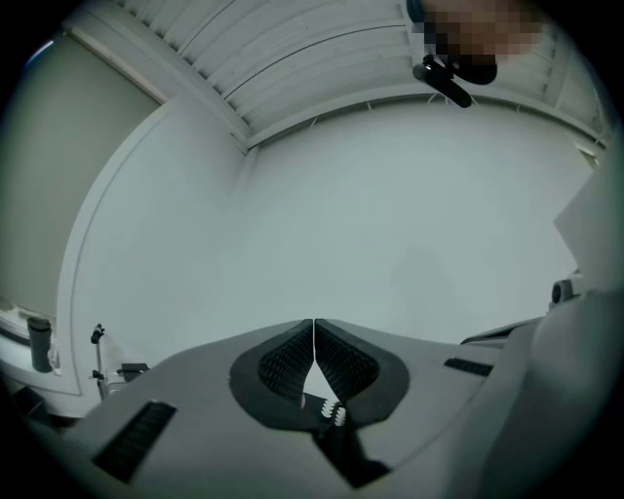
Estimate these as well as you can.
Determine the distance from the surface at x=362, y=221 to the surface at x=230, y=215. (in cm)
Approximately 103.2 centimetres

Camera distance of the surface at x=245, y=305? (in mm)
Approximately 812 millimetres

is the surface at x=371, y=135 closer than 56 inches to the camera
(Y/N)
Y

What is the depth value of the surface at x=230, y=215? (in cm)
Approximately 112.5 centimetres

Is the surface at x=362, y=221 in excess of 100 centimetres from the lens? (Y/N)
N

